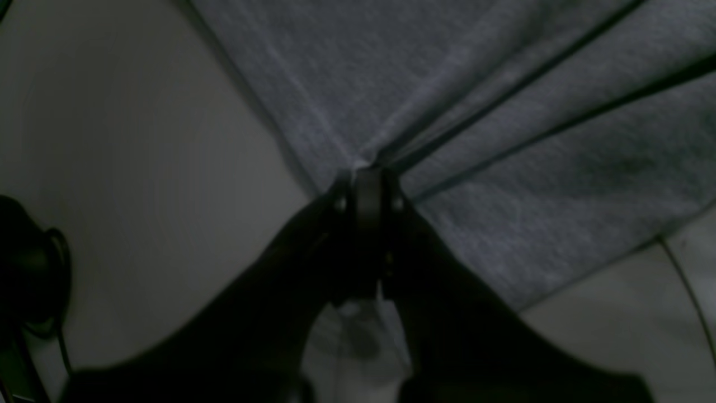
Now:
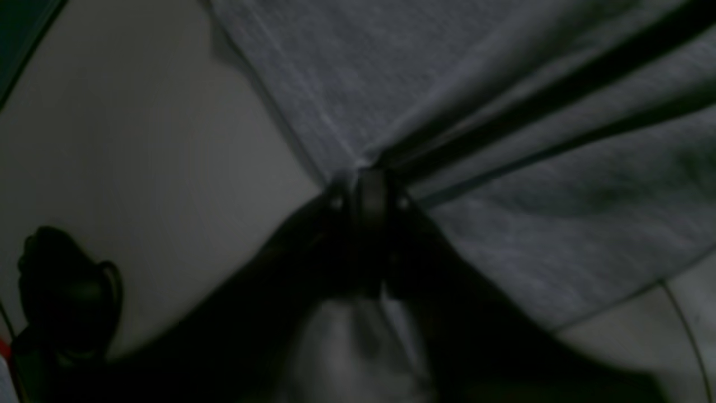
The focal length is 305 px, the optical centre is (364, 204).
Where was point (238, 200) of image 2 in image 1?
[186, 150]
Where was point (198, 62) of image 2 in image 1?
[135, 0]
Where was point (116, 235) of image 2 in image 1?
[66, 200]
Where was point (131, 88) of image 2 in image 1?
[69, 37]
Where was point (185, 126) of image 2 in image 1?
[126, 73]
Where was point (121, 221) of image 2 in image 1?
[70, 184]
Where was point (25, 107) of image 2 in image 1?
out of view
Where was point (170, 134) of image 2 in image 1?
[112, 83]
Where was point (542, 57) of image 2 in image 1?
moved
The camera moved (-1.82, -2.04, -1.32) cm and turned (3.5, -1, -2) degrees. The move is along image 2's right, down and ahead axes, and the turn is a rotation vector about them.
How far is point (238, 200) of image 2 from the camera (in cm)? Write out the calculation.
Same point in image 1: (186, 150)
Lens distortion: small
With the camera's turn undone = (186, 150) rotated by (-3.5, 1, 2) degrees = (196, 164)
Disparity in x = 196 − 238 = -42 px
Pixels from centre = 196 − 364 = -168 px
Depth = (focal length × move right − pixels from centre × move ahead) ÷ disparity = (305 × (-1.82) − (-168) × (-1.32)) ÷ (-42) = (-555.1 − 221.76) ÷ (-42) = -776.86 ÷ (-42) = 18.5 cm
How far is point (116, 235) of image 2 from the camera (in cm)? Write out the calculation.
Same point in image 1: (66, 200)
Lens distortion: small
With the camera's turn undone = (66, 200) rotated by (-3.5, 1, 2) degrees = (76, 208)
Disparity in x = 76 − 116 = -40 px
Pixels from centre = 76 − 364 = -288 px
Depth = (focal length × move right − pixels from centre × move ahead) ÷ disparity = (305 × (-1.82) − (-288) × (-1.32)) ÷ (-40) = (-555.1 − 380.16) ÷ (-40) = -935.26 ÷ (-40) = 23.4 cm
